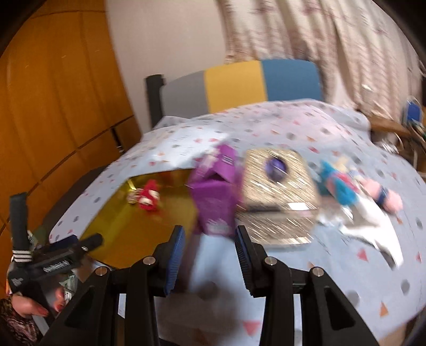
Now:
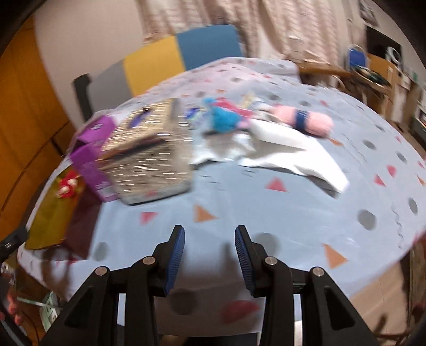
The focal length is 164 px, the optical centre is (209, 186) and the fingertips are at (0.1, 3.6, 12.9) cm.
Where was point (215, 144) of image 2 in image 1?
[327, 210]
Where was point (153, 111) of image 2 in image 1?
[288, 166]
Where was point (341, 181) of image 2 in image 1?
[399, 257]
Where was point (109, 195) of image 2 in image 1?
[217, 231]
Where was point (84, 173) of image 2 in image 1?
[204, 205]
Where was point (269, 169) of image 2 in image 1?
[358, 240]
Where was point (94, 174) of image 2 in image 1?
[216, 211]
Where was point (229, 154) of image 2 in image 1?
[333, 220]
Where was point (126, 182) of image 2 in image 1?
[260, 233]
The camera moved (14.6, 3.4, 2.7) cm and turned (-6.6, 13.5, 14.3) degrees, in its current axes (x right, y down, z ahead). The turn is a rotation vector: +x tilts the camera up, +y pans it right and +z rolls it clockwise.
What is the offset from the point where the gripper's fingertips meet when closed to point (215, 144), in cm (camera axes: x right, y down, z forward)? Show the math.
In image 1: (327, 210)
Lens distortion: too large to triangulate
Depth by eye ≈ 25.8 cm
Right of the camera = (x - centre x) · depth / focal length = (215 - 209) · 25.8 / 164 = 0.9 cm
Down from the camera = (y - centre y) · depth / focal length = (144 - 186) · 25.8 / 164 = -6.6 cm
From the fingertips = (right, down, depth) - fingertips = (0.9, -6.6, 25.8) - (0.1, 3.6, 12.9) = (0.8, -10.2, 12.9) cm
Between the fingers? no
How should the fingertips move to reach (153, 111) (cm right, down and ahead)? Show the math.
In image 1: (288, 166)
Lens distortion: too large to triangulate
Depth by eye ≈ 23.2 cm
Right of the camera ≈ -9.0 cm
Down from the camera ≈ -11.9 cm
From the fingertips = (right, down, depth) - fingertips = (-9.0, -11.9, 23.2) - (0.1, 3.6, 12.9) = (-9.1, -15.5, 10.3) cm
Between the fingers? no
